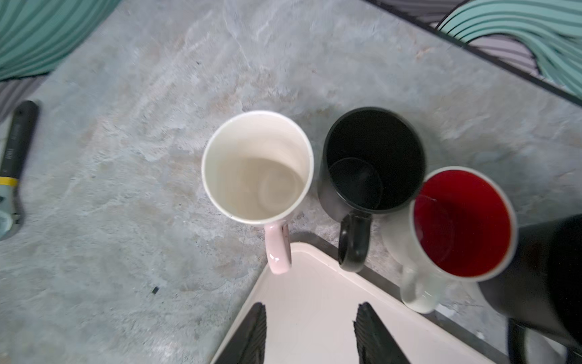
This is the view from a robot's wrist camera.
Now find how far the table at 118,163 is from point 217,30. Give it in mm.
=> Straight line: 211 mm.
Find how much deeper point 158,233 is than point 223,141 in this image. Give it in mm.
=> I'd say 82 mm.
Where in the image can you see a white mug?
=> 462,221
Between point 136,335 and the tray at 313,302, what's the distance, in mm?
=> Around 180 mm.
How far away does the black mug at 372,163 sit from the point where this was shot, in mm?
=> That's 253 mm.
